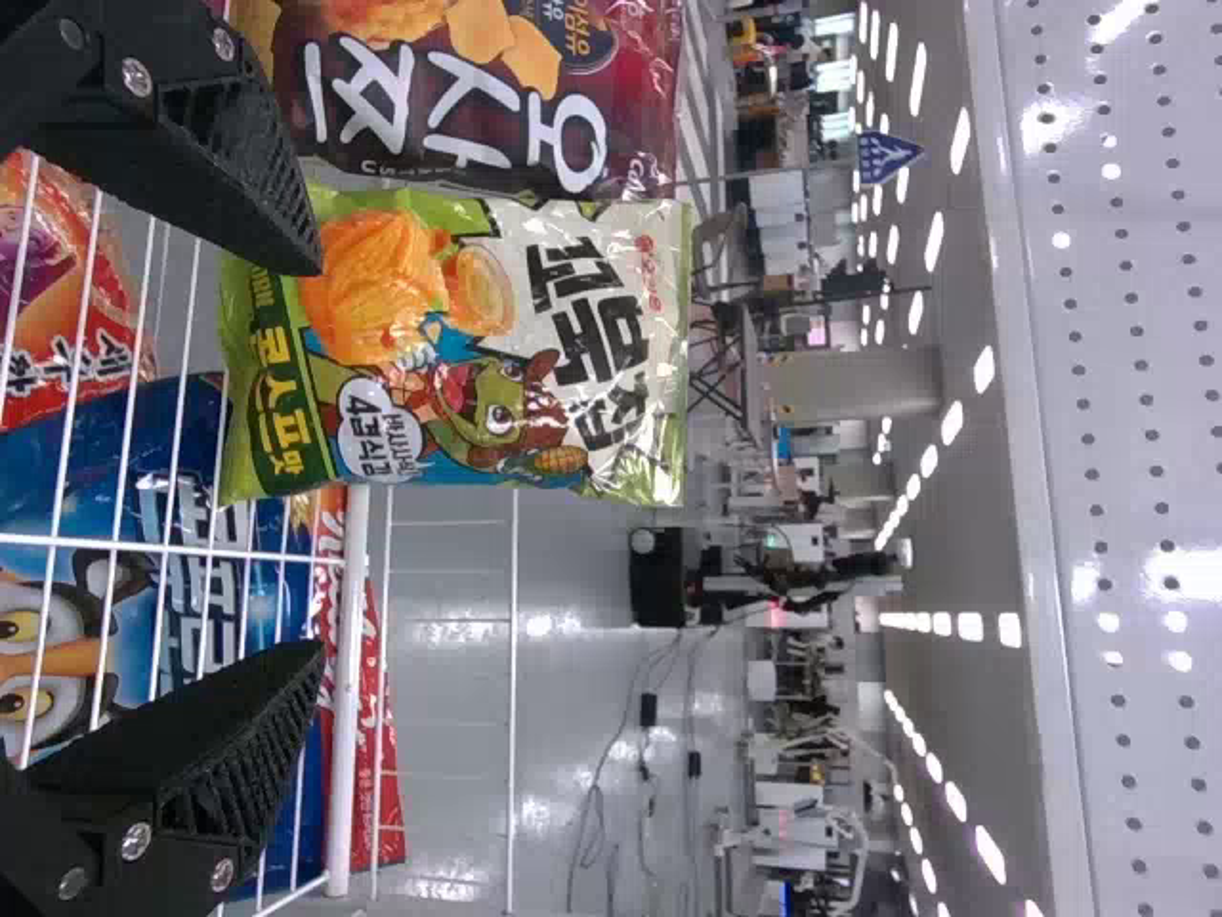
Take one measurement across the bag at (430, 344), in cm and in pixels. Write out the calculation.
True size ≈ 22.6 cm
Opposite edges: (222, 344), (684, 346)
Size in the image = sqrt((684 - 222)^2 + (346 - 344)^2) = 462 px
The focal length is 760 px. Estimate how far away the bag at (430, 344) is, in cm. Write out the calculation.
Depth = focal length * true size / size in the image = 760 * 22.6 / 462 = 37.2 cm
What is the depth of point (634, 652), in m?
3.889
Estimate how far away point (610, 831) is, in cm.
340.3
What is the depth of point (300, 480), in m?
0.334
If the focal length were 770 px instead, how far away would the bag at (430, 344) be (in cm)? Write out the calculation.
Depth = focal length * true size / size in the image = 770 * 22.6 / 462 = 37.7 cm
